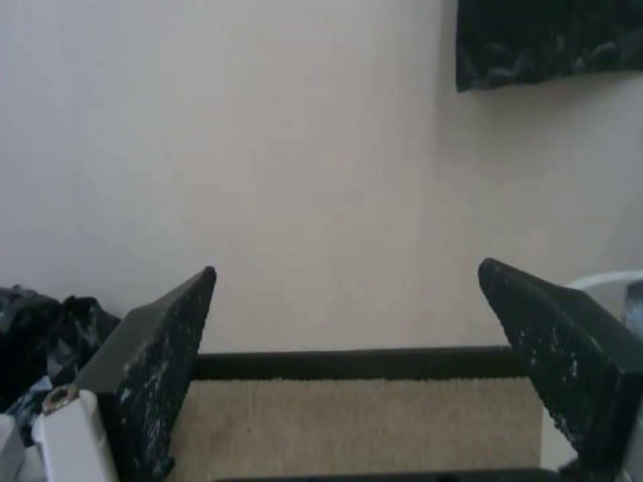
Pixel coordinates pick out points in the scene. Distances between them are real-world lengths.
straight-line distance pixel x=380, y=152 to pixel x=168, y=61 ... 38.0 centimeters.
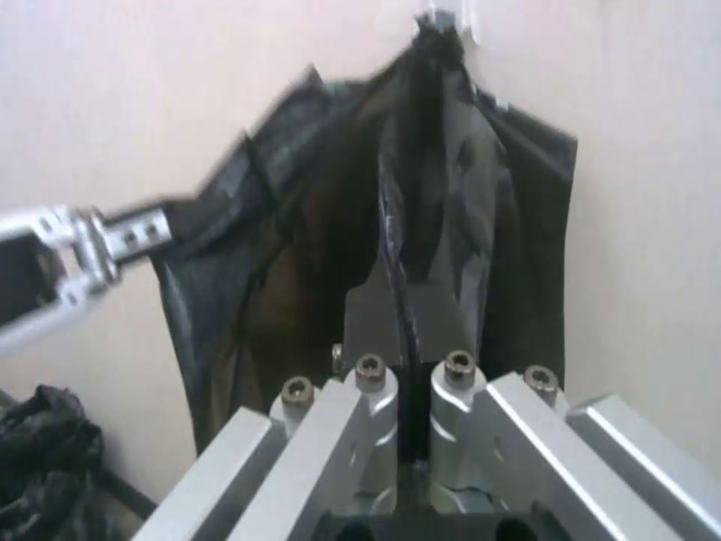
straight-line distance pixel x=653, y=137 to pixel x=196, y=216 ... 38.3 centimeters.
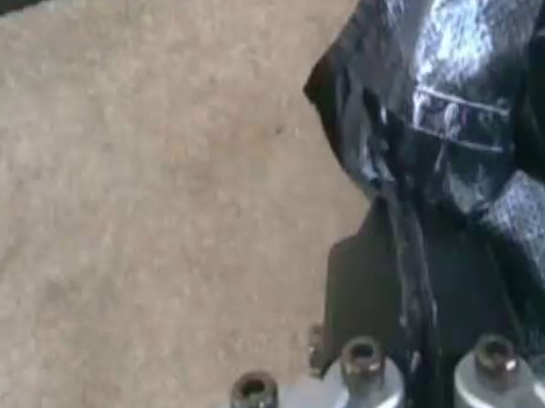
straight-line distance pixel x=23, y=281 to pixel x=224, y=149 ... 18.3 centimeters.
